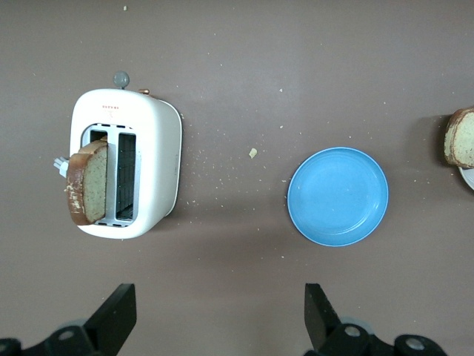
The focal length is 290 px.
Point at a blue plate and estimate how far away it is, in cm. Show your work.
Pixel: (338, 192)
Endpoints: (287, 196), (387, 196)
Size in the image = 387 − 287 = 100 px
Physical size ≈ 19.7 cm
Depth = focal length × physical size ÷ size in the image = 290 × 19.7 ÷ 100 = 57.1 cm
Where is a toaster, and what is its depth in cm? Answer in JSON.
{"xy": [141, 125], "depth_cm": 40.4}
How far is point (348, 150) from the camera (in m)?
0.549
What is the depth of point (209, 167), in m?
0.574
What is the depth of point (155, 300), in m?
0.618
